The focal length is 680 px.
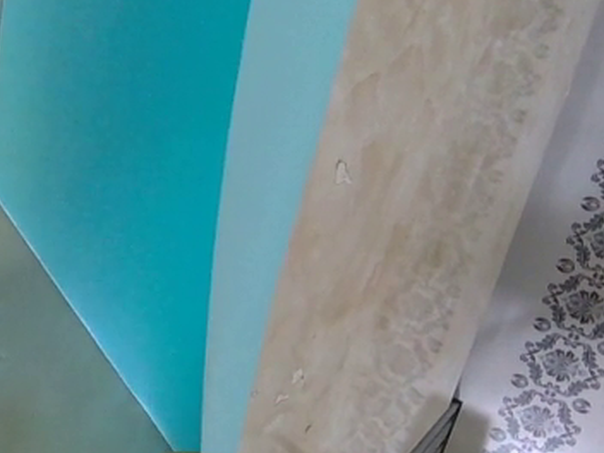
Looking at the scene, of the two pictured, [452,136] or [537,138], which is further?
[537,138]

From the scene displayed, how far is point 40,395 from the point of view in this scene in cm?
11.2

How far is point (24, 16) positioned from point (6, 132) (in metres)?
0.015

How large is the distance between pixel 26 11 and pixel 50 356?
0.058 m

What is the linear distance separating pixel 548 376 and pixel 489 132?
0.377 meters

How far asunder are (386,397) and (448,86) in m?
0.181

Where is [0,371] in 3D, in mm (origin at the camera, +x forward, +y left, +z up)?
(101, 48, -23)

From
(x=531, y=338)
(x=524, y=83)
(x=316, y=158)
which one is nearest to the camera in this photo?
(x=316, y=158)

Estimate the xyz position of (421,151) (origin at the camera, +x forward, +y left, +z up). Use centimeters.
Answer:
(27.2, -4.5, 2.9)

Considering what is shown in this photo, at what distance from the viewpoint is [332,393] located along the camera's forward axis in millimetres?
277

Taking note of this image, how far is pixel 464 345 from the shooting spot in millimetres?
580

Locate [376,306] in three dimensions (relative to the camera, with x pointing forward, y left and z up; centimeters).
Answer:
(29.0, -3.0, -3.3)

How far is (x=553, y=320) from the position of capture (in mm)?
665

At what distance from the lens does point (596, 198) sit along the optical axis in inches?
25.34

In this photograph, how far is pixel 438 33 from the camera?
0.241m

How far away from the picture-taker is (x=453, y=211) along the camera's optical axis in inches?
14.24

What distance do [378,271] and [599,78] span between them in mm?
451

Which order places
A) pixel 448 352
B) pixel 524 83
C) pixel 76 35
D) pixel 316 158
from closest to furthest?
pixel 76 35
pixel 316 158
pixel 524 83
pixel 448 352

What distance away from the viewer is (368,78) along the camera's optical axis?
0.645 feet

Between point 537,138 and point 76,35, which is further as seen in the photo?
point 537,138

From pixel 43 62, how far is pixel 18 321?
41mm

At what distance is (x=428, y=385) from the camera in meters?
0.487

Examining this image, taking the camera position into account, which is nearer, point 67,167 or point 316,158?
point 67,167
